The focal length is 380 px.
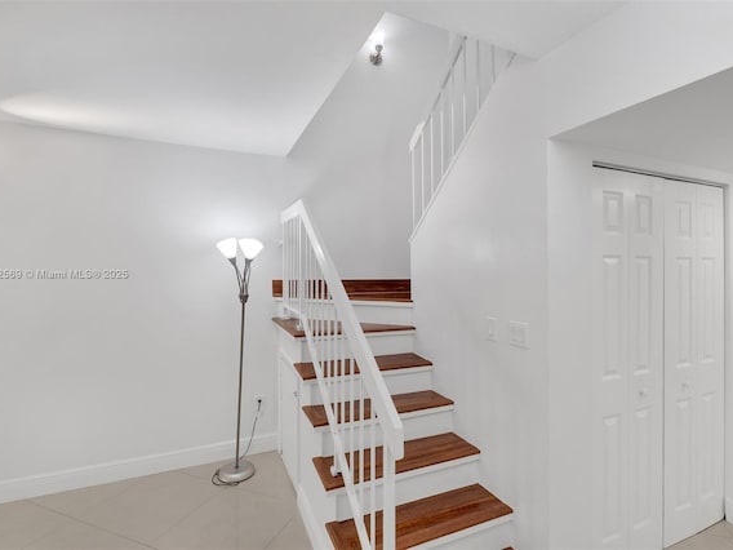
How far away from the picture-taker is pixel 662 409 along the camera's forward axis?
6.48 ft

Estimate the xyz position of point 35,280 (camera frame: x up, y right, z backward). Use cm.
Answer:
(-4, -220, -256)

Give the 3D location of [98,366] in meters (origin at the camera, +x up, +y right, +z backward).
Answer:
(-0.64, -1.89, -2.71)

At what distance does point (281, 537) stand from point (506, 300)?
70.3 inches

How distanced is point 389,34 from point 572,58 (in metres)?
2.71

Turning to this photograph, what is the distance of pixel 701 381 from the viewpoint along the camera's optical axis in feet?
6.97

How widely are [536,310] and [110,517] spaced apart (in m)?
2.74

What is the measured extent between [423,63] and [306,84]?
238cm

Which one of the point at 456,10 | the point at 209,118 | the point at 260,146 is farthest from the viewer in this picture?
the point at 260,146

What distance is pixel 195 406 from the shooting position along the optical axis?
295 centimetres

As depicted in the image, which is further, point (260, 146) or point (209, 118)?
point (260, 146)

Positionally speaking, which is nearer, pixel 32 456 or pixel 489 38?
pixel 489 38

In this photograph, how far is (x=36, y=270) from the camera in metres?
2.56

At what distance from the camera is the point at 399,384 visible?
241cm

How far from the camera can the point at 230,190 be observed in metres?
3.06

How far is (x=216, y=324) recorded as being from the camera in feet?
9.87

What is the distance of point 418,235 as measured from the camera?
2.71 m

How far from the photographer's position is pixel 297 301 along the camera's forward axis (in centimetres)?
267

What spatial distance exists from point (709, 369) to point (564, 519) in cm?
134

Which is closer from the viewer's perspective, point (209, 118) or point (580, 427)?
point (580, 427)

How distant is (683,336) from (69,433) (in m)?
3.92

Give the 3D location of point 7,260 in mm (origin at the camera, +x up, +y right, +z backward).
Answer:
(96, -2320, -2495)

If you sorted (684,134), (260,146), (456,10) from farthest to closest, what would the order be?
1. (260,146)
2. (684,134)
3. (456,10)
